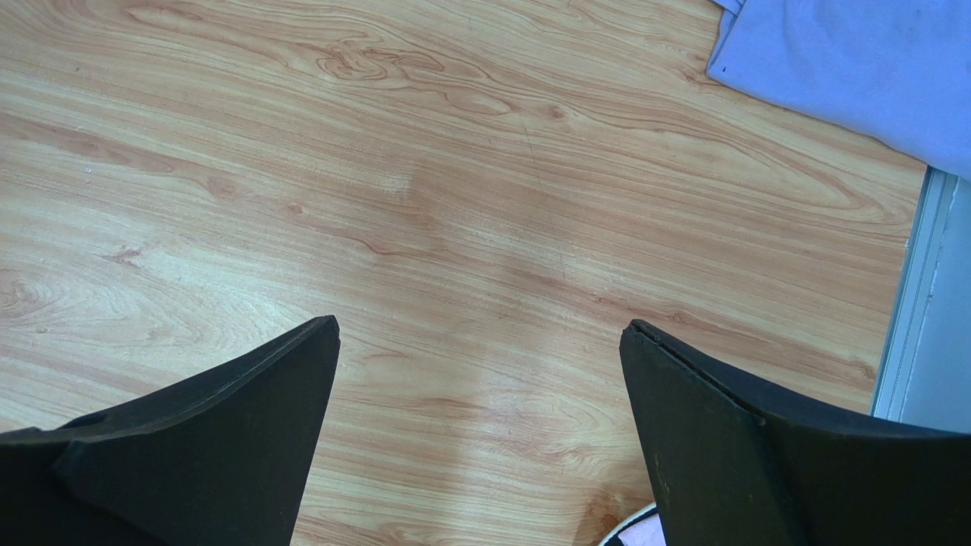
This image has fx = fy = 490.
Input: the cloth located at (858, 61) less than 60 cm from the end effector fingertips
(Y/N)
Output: Y
